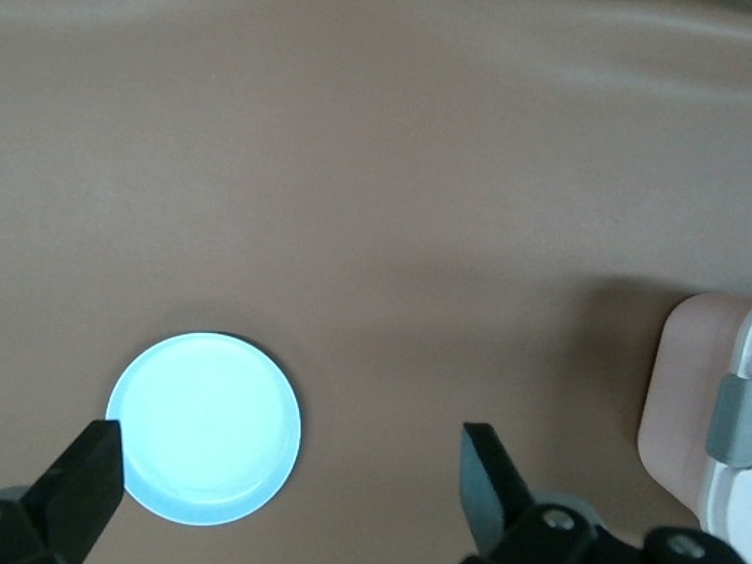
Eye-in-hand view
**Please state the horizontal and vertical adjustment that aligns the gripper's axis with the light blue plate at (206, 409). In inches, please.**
left 4.3 inches / down 5.6 inches

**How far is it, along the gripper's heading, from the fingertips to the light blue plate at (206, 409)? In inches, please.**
15.3 inches

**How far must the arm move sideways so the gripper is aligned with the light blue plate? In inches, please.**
left 4.3 inches

